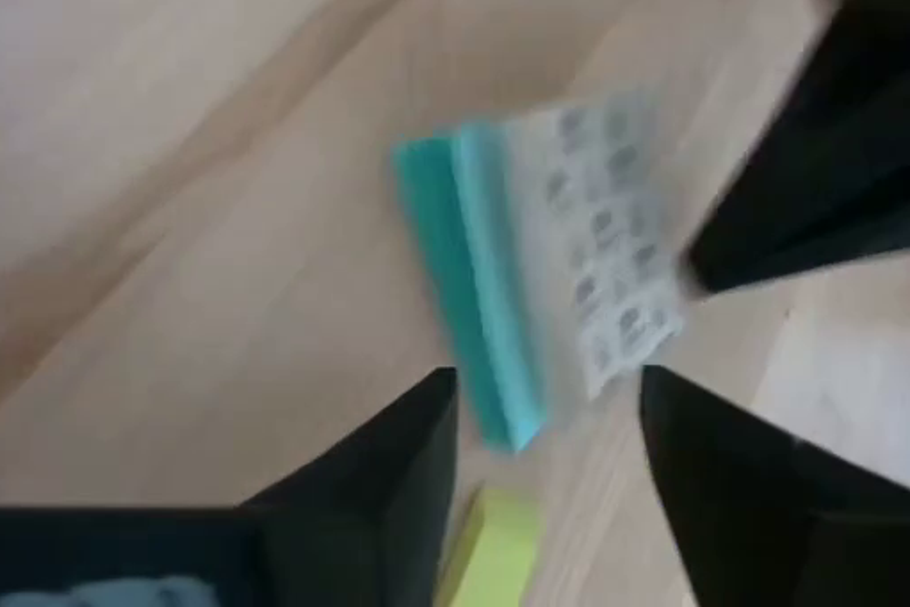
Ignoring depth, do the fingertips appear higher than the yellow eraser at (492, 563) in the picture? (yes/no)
Yes
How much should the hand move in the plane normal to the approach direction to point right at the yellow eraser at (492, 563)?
Left 0.010 meters and down 0.057 meters
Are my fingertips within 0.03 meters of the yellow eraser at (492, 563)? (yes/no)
No
